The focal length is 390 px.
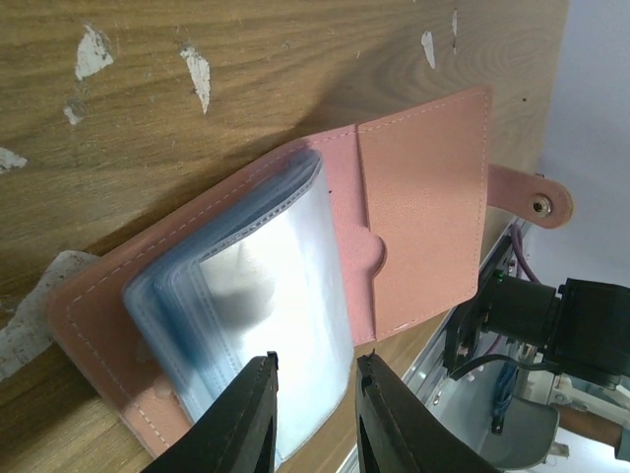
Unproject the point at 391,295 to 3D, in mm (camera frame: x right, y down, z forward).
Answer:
(33, 23, 164)

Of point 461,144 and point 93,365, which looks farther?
point 461,144

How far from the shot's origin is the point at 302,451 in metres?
0.178

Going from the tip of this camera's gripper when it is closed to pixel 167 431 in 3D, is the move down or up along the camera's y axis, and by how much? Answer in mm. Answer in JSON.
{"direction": "down", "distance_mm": 18}

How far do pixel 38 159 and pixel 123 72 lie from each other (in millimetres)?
24

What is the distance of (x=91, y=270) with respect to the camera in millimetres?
79

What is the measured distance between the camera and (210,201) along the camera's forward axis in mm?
100

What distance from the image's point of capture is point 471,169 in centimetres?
15.2

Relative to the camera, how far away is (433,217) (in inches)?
6.06

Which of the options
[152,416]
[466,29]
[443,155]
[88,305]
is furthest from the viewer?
[466,29]

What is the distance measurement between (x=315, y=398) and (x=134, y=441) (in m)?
0.060

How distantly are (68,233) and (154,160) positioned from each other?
0.024 m

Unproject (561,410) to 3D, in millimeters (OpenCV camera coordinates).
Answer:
(773, 529, 1191)

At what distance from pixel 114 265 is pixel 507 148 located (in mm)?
378

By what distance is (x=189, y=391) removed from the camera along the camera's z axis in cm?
9.6

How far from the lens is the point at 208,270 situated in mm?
88

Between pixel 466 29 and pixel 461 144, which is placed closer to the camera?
pixel 461 144

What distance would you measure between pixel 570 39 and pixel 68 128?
0.621 meters

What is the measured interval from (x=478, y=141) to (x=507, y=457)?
3.054 feet

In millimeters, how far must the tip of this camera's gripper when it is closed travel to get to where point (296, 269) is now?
31

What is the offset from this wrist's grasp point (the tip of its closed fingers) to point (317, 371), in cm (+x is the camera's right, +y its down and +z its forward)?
(0.1, 1.1, 3.8)

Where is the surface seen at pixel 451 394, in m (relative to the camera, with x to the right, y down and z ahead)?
(0.145, 0.162, 0.404)

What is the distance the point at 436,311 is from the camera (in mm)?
180

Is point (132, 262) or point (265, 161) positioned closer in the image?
point (132, 262)

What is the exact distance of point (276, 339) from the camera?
0.369 feet

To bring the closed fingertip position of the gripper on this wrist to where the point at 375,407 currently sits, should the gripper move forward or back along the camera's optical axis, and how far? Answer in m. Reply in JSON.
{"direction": "back", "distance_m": 0.026}

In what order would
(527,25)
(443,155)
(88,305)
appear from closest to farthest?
1. (88,305)
2. (443,155)
3. (527,25)
